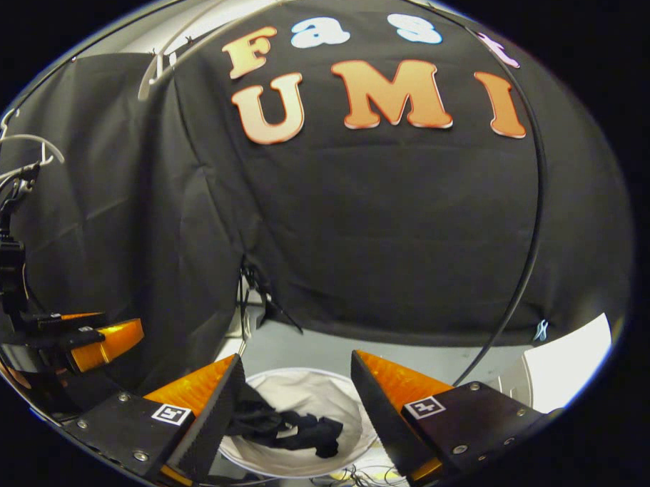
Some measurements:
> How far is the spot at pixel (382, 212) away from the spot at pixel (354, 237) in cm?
Straight line: 15.2 centimeters.
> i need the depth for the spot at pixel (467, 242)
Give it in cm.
Depth: 70.2 centimeters.
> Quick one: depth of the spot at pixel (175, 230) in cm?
It's about 87.5 centimeters away.
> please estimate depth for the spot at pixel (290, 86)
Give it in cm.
Depth: 65.8 centimeters.
